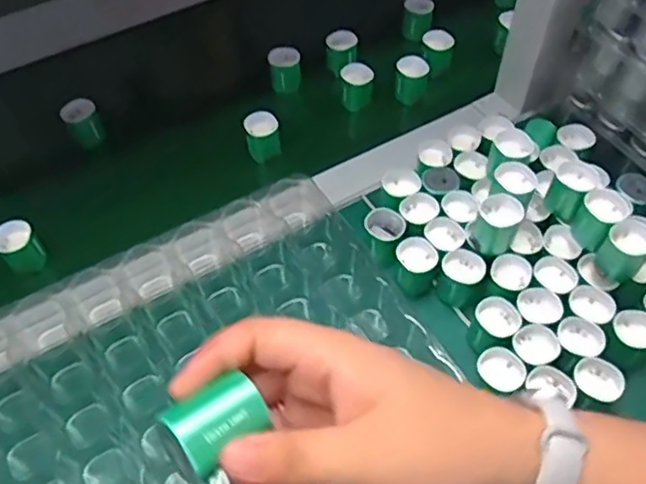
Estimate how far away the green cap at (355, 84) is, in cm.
61.0
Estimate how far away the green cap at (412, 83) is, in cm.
61.5
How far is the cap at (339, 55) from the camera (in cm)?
63.9
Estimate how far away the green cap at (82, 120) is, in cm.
58.9
